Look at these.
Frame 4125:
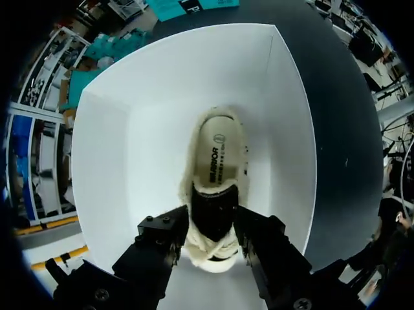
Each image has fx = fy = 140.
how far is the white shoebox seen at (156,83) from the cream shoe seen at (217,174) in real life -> ~17.0 cm
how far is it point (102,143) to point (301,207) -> ~30.7 cm
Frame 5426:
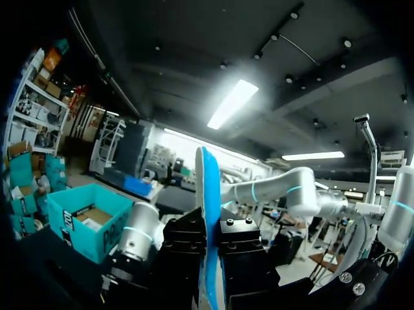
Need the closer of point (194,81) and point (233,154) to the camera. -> Point (194,81), it seems.
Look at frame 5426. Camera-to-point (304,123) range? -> 265.0 cm.
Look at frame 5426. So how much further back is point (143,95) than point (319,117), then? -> 104.0 cm farther.
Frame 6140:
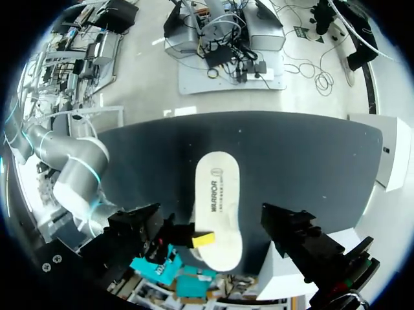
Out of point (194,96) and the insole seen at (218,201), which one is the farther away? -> Point (194,96) is the more distant one.
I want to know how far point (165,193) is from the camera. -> Close to 40.5 cm.
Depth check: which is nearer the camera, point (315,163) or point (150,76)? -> It looks like point (315,163) is nearer.
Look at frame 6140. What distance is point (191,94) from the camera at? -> Around 101.4 cm.
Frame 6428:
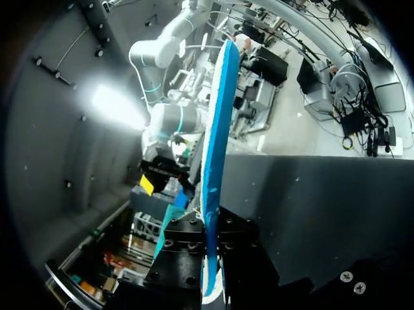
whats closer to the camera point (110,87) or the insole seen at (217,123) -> Pretty sure it's the insole seen at (217,123).
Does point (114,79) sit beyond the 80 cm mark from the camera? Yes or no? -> Yes.
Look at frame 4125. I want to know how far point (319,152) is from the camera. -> It's 18.6 cm away.
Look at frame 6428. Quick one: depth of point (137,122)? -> Its depth is about 268.4 cm.
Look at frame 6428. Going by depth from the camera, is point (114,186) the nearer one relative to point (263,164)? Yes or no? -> No.
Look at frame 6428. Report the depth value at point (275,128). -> Estimated at 156.0 cm.
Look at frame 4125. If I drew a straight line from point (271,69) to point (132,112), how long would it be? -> It's about 28.8 cm.
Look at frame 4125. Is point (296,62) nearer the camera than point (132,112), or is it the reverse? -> Pretty sure it's point (296,62).
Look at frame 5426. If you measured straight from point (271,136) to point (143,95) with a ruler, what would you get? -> Approximately 382.7 cm.
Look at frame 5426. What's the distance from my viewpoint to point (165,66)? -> Around 207.7 cm.
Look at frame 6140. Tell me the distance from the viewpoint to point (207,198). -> Looks like 20.5 cm.
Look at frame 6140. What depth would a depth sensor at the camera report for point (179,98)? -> I'd say 104.9 cm.
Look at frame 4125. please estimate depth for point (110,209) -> Estimated at 20.6 cm.
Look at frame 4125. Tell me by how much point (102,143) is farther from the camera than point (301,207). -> Estimated 11.2 cm.
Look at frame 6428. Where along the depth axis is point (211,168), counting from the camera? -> Around 7.2 cm.
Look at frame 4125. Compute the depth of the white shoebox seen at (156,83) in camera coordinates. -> I'd say 18.0 cm.
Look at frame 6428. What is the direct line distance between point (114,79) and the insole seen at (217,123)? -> Estimated: 304.8 cm.
